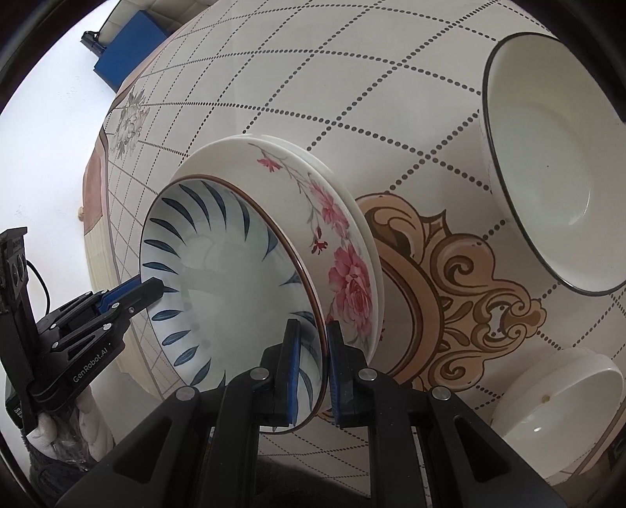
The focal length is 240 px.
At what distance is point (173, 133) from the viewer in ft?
0.70

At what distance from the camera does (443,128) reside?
0.11 metres

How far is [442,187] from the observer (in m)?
0.12

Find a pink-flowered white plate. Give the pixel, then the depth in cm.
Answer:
(344,250), 11.1 cm

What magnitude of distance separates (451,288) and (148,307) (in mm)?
240

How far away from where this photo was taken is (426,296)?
137 mm

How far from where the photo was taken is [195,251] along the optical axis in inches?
6.62

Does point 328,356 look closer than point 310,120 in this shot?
Yes

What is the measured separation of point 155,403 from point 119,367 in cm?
26.6

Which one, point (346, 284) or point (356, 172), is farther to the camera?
point (356, 172)

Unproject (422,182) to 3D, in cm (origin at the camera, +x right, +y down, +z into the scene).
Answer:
(6.4, -4.8, 12.3)

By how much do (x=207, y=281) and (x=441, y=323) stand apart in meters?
0.17

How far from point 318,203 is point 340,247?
2.4cm

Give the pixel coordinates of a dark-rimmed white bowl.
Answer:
(548, 176)

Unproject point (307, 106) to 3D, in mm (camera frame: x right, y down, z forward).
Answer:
(-2, -111, 142)

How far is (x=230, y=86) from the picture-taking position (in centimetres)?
16.6

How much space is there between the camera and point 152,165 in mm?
244

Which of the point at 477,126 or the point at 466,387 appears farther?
the point at 466,387

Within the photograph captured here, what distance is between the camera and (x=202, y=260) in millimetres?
167
